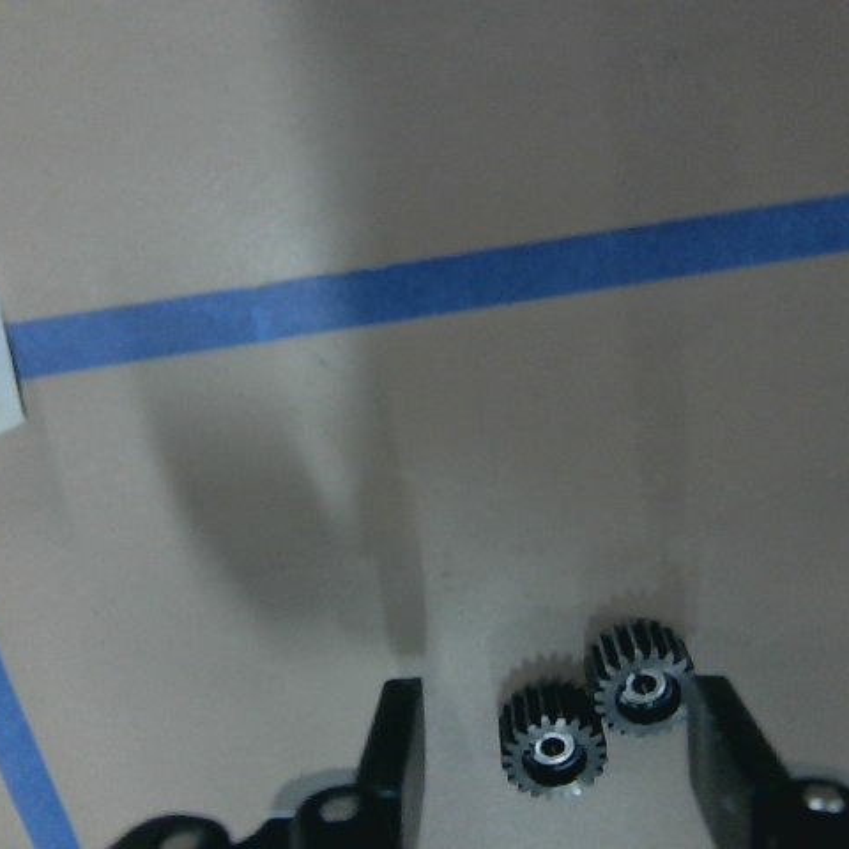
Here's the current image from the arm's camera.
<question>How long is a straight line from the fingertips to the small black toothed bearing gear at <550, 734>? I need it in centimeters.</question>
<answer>0.8 centimeters.</answer>
